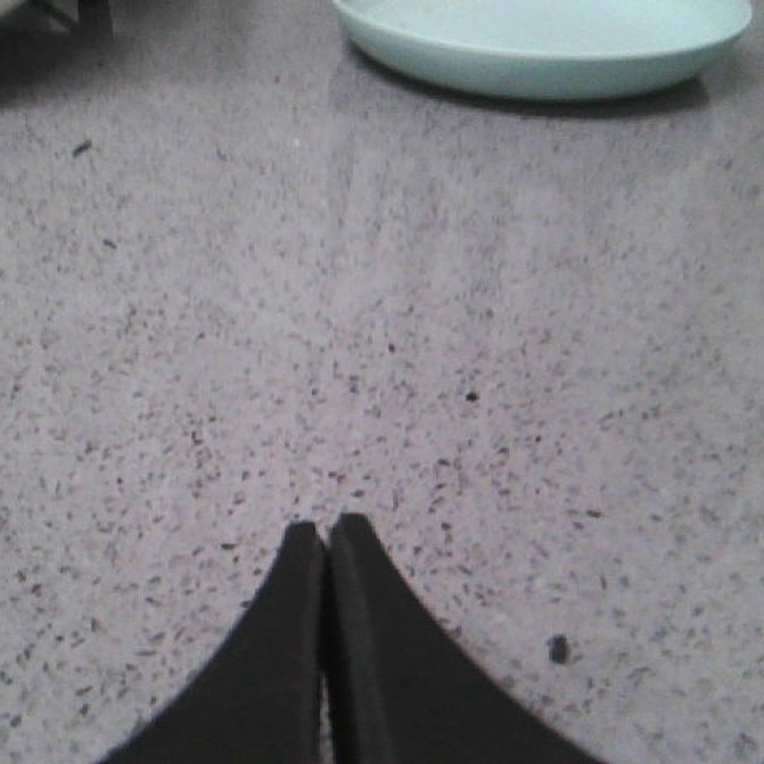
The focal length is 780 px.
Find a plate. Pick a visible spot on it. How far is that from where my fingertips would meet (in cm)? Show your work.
Where the fingertips would meet: pixel (335, 577), depth ≈ 11.7 cm
Plate: pixel (432, 48), depth ≈ 32.7 cm
Forward = object depth - fingertip depth = 32.7 - 11.7 = 21.0 cm
Right of the fingertips ≈ 4.2 cm
Down from the fingertips ≈ -16.4 cm
Total distance = √(forward² + right² + down²) = √(21.0² + 4.2² + (-16.4)²) = 27.0 cm
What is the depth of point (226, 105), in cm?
34.3
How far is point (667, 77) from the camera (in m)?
0.330
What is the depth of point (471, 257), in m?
0.251
